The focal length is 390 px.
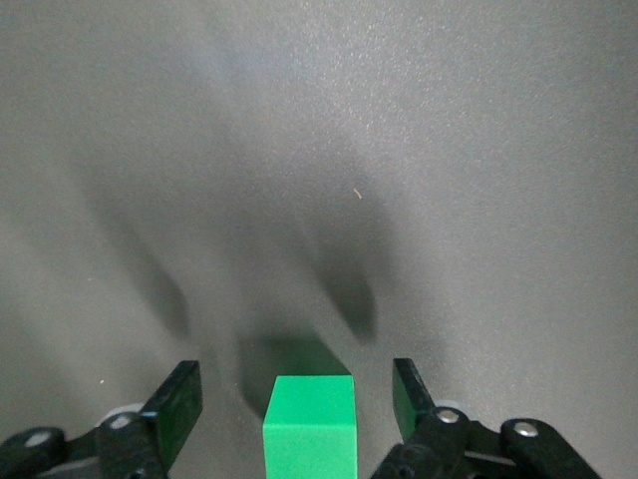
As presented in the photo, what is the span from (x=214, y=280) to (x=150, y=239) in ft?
0.105

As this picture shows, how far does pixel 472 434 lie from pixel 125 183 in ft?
0.506

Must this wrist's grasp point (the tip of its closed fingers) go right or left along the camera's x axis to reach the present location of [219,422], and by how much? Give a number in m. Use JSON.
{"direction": "left", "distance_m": 0.037}

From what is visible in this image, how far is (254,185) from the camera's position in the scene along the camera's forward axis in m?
0.157

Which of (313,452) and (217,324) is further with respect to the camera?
(217,324)

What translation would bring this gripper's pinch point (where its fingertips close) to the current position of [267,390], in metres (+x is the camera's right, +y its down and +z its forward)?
(-0.014, 0.004, 0.009)

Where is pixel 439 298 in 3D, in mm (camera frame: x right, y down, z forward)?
(50, 23, 163)

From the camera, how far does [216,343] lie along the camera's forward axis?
170 millimetres

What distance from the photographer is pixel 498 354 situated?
16.7cm

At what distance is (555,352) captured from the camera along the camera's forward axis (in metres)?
0.166

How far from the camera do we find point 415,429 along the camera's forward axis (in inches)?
4.48

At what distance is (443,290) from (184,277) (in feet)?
0.361

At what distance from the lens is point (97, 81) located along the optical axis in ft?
0.492

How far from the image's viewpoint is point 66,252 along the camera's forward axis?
0.164 m

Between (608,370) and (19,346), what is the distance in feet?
0.854

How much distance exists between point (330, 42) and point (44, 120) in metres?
0.117

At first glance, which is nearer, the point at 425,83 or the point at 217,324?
the point at 425,83

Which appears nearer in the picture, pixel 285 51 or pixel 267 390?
pixel 285 51

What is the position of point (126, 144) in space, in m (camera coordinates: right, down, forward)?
(-0.079, -0.040, 0.155)

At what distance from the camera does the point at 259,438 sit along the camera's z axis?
17.7 centimetres

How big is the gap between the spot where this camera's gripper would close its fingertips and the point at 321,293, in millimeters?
42

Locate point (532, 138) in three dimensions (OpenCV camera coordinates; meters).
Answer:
(0.082, -0.041, 0.150)

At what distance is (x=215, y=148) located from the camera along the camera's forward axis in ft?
0.507

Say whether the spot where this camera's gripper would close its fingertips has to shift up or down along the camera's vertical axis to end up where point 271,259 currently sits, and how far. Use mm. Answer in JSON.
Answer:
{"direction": "up", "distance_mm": 55}

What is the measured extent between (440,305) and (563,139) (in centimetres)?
8.2
